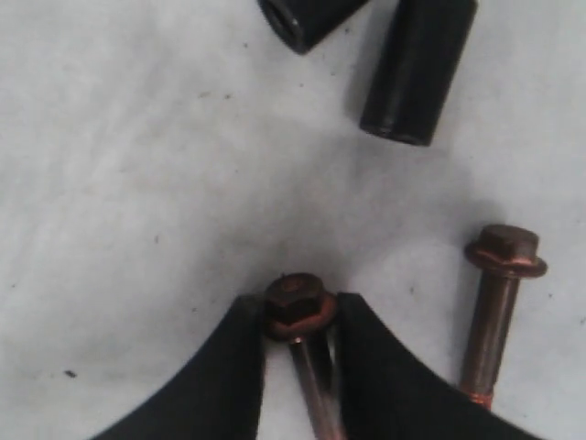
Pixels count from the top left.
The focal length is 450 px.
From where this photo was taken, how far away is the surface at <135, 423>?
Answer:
2.6 inches
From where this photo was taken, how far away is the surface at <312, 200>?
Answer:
4.8 inches
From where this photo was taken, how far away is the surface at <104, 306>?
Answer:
4.5 inches
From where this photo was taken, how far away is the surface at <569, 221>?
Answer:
5.5 inches
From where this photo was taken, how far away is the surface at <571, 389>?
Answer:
6.2 inches
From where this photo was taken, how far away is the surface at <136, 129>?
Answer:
4.2 inches
